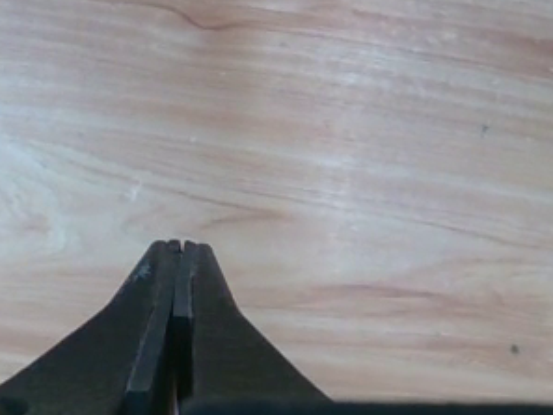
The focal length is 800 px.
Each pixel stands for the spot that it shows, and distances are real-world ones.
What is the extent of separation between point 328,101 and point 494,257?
0.080 m

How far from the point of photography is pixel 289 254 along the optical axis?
0.926ft

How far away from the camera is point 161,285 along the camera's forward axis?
117mm

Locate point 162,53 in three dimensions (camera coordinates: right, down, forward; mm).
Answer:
(-38, -51, 259)

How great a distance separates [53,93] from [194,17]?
54 millimetres

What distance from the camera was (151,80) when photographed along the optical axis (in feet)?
0.858

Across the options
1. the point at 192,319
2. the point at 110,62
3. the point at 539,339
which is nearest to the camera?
the point at 192,319

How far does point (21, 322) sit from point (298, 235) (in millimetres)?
105

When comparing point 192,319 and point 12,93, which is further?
point 12,93

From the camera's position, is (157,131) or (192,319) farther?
(157,131)

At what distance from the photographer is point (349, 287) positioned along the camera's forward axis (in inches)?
11.29

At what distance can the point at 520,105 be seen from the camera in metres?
0.268

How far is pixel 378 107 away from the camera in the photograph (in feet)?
0.876

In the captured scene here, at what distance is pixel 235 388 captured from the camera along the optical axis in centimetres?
8.2

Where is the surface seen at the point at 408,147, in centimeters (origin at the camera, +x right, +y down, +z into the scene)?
(4.4, -2.0, 27.2)

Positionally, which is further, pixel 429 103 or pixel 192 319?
pixel 429 103

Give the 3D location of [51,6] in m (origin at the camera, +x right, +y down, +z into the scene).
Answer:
(-0.074, -0.066, 0.253)

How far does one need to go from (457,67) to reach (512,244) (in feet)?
0.214

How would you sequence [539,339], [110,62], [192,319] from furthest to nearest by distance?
[539,339] > [110,62] > [192,319]

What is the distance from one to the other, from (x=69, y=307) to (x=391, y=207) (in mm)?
119

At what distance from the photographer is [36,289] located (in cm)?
28.3

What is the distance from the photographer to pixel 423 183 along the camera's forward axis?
0.904 ft

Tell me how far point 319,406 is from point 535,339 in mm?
278
